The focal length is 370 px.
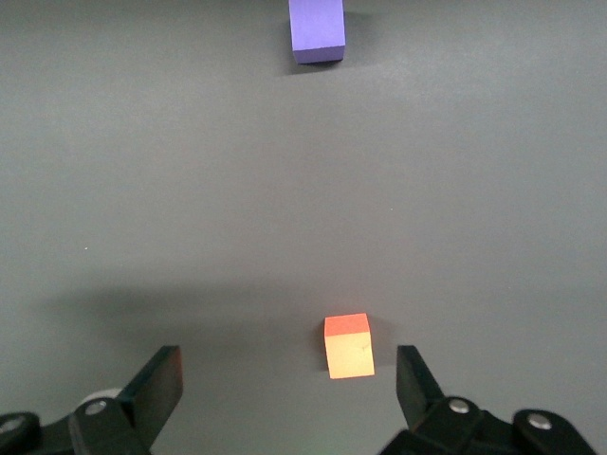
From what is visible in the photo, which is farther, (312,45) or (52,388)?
(52,388)

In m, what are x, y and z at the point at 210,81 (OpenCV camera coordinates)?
(-0.128, -0.198, 0.489)

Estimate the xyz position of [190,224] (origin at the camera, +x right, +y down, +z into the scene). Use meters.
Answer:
(-0.166, -0.007, 0.527)

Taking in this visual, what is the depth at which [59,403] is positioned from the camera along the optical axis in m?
0.59

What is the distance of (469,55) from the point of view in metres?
0.46

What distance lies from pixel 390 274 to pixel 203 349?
0.30m

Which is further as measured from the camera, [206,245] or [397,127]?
[206,245]

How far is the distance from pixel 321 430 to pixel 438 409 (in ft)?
1.76

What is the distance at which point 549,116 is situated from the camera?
47.1cm

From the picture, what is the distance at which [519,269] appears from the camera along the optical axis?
20.06 inches

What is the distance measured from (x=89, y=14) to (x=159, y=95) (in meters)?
0.14

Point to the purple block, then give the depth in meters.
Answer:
[315,28], 0.419 meters

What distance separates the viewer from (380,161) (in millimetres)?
495

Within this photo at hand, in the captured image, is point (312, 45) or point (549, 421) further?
point (312, 45)

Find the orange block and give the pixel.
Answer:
[347,346]

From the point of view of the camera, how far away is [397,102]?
480 millimetres

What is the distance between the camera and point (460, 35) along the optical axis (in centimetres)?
46.1

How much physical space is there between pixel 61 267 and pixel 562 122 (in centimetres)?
73.6

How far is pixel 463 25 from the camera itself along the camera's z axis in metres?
0.46
